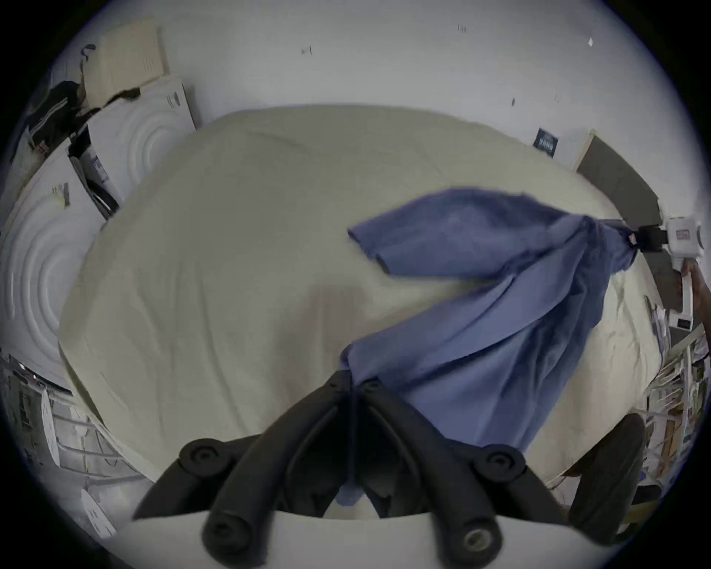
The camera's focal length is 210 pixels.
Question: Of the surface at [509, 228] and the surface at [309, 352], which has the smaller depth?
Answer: the surface at [309, 352]

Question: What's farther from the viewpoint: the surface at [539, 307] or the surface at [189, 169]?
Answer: the surface at [189, 169]

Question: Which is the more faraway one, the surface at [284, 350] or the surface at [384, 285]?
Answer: the surface at [384, 285]

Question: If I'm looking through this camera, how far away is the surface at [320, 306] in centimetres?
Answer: around 18.8cm

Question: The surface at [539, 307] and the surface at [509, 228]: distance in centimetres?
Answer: around 12.0cm

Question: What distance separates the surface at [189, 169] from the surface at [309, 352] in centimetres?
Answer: around 52.3cm

